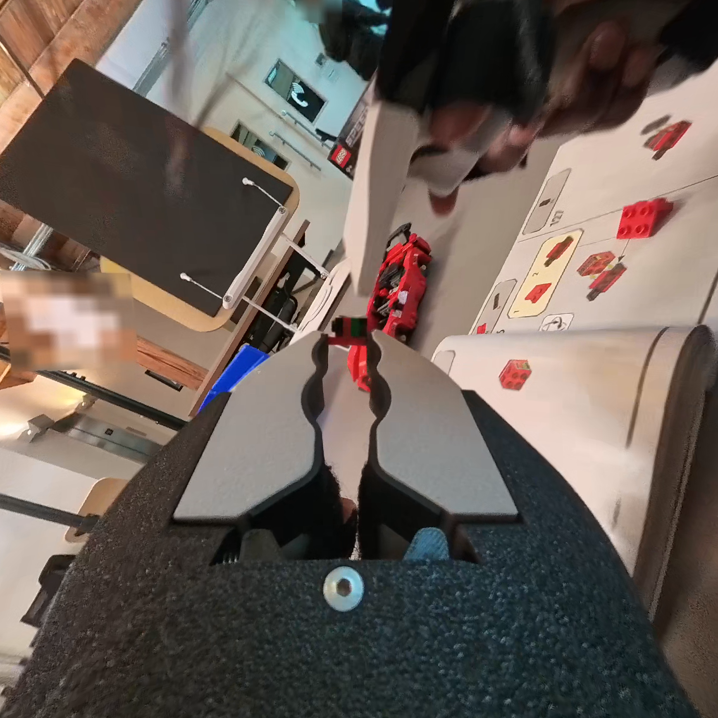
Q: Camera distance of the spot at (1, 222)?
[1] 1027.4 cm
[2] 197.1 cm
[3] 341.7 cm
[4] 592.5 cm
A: 3
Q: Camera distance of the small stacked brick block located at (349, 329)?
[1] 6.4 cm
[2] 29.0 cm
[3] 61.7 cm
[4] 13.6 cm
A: 4
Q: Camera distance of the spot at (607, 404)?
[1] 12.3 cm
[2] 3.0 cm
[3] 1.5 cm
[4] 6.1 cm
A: 1
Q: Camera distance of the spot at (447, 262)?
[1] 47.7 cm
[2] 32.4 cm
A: 2
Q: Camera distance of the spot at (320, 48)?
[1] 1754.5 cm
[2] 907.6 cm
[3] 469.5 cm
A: 3
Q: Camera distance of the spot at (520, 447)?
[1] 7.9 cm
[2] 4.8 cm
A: 1
